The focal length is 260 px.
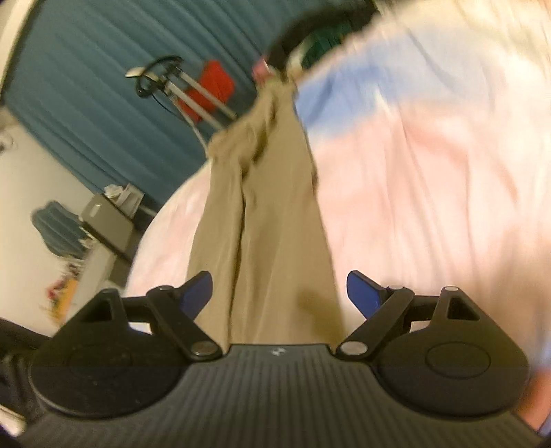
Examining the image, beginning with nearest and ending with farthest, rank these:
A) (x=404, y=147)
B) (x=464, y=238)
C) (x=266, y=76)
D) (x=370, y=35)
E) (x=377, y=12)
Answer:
(x=464, y=238)
(x=404, y=147)
(x=370, y=35)
(x=377, y=12)
(x=266, y=76)

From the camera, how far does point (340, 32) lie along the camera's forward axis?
87.7 centimetres

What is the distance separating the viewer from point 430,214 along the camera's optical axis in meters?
0.181

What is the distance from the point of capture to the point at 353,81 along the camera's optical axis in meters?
0.376

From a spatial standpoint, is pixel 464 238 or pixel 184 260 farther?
pixel 184 260

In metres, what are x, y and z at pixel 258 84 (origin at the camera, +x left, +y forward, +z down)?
(0.121, 1.250, -0.711)

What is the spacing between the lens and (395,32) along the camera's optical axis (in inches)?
14.17

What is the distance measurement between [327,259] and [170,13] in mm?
1628

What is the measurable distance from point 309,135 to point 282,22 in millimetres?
1250

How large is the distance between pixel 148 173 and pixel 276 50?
4.468 ft

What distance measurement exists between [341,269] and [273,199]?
150 mm

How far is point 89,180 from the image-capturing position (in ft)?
5.785

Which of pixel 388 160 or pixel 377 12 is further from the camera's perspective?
pixel 377 12

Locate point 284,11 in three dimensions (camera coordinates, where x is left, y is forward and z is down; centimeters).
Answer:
(-2.5, 111.3, -115.8)

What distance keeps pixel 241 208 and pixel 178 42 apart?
4.631 feet

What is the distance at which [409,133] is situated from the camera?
243 millimetres

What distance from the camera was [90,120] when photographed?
1426mm

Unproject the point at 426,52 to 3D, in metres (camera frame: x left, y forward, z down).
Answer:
(-0.218, 0.279, -0.244)

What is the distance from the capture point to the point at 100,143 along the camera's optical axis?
1564 millimetres

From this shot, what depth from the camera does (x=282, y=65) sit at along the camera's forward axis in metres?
1.013

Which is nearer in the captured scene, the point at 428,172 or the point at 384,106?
the point at 428,172

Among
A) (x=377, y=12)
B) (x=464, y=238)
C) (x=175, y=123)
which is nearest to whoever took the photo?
(x=464, y=238)

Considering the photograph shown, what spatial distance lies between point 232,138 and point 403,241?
40.7 centimetres
